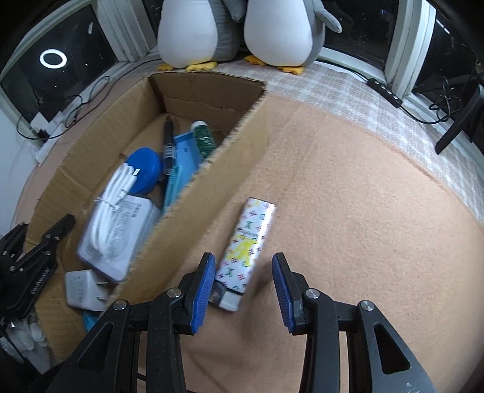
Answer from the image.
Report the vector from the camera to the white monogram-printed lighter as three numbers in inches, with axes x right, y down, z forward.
(-0.1, 1.4, 4.8)

